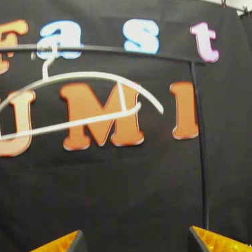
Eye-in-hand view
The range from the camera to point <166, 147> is 44 inches.
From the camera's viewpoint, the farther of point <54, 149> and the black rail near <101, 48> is point <54, 149>.
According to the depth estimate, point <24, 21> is 36 inches from the camera.
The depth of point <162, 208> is 43 inches.
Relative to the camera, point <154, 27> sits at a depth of 43 inches.
